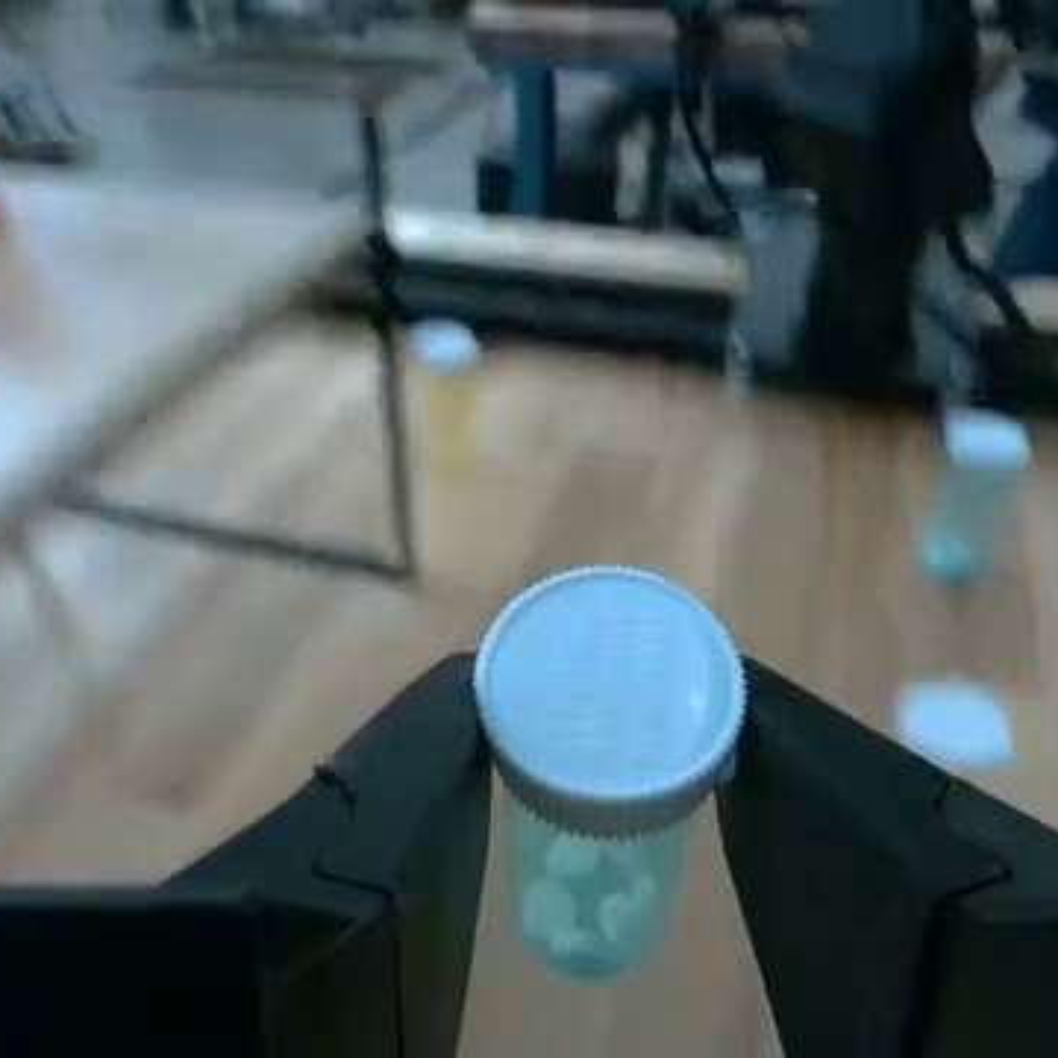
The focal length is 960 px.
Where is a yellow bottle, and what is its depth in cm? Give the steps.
Pixel: (442, 339)
Opposite edges: (445, 321), (445, 471)
Size in the image = 471 - 321 = 150 px
Actual size ≈ 6.8 cm
Depth = focal length · actual size / size in the image = 960 · 6.8 / 150 = 43.5 cm
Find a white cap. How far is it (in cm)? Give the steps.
Pixel: (612, 674)
Opposite edges: (608, 568), (608, 836)
Size in the image = 836 - 568 = 268 px
Actual size ≈ 2.6 cm
Depth = focal length · actual size / size in the image = 960 · 2.6 / 268 = 9.3 cm
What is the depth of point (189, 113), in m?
3.922
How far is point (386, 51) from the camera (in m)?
4.682
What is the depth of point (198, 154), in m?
3.514
